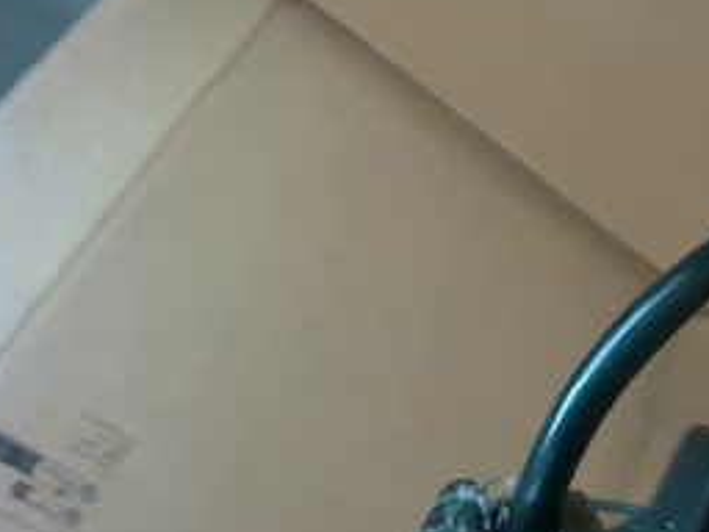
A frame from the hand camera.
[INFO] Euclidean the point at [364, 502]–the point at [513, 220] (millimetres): 380
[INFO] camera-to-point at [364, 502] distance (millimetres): 991
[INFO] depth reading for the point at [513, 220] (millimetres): 1115
